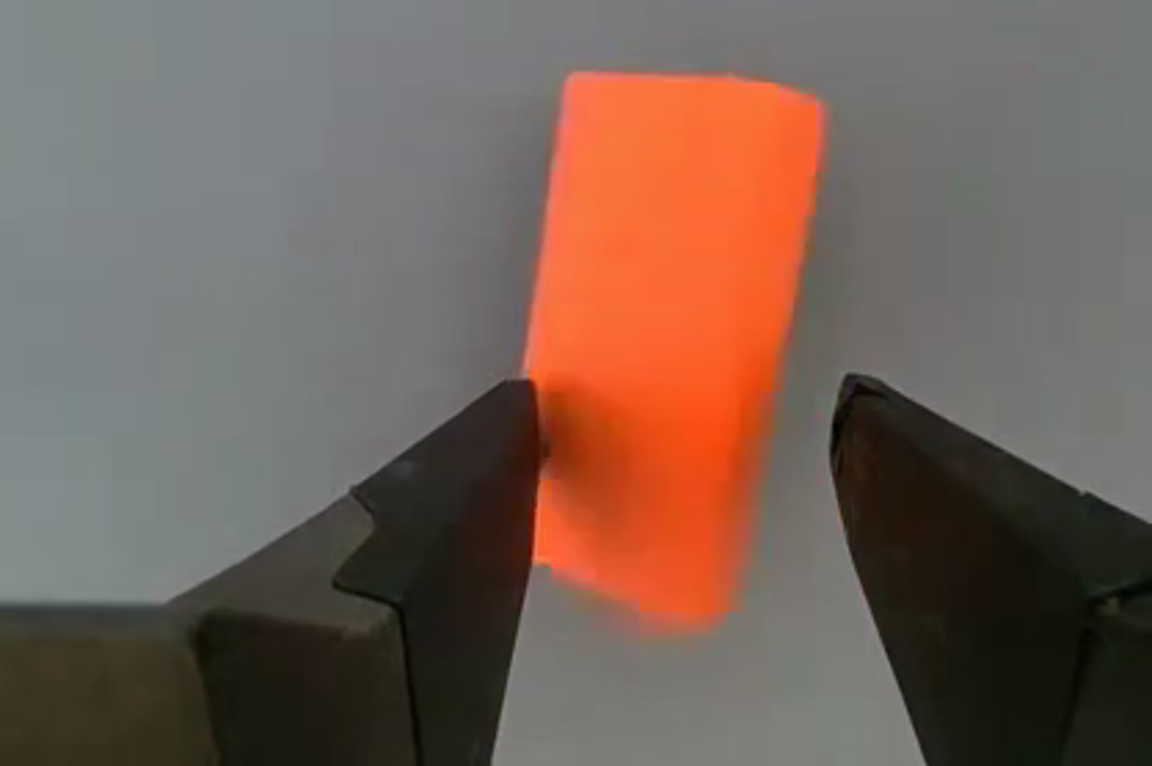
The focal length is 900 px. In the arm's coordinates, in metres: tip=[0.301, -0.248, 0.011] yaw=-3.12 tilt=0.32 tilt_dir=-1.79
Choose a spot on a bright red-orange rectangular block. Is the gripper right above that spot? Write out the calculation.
Bright red-orange rectangular block: pixel (662, 340)
Where the gripper would land: (685, 434)
Offset right in the image: about -0.004 m
Offset up in the image: about 0.012 m
Image right, in the arm's axes = (cos(yaw), sin(yaw)) = (cos(-3.12), sin(-3.12)) = (-1.000, -0.022)
Image up, in the arm's axes = (-sin(yaw), cos(yaw)) = (0.022, -1.000)
Move = offset right * image right + offset up * image up = -0.004 * (-1.000, -0.022) + 0.012 * (0.022, -1.000) = (0.004, -0.012) m
Target = tip + move = (0.301, -0.248) + (0.004, -0.012) = (0.305, -0.260) m
Length of the move = sqrt(0.004^2 + (-0.012)^2) = 0.013 m
Lined up (within 0.02 m)? 0.013 < 0.02, so yes
